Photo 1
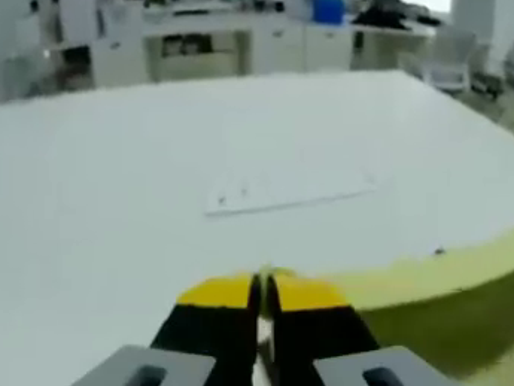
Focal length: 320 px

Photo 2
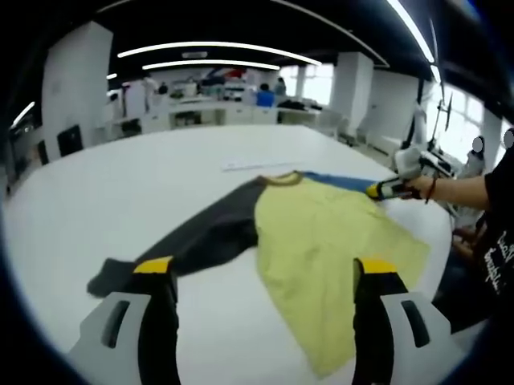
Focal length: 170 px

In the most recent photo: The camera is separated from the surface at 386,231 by 12.2 inches.
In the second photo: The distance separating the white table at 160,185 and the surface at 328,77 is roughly 230.5 inches.
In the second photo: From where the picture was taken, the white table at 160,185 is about 15.3 inches away.
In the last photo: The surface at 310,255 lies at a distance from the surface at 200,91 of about 242.7 inches.
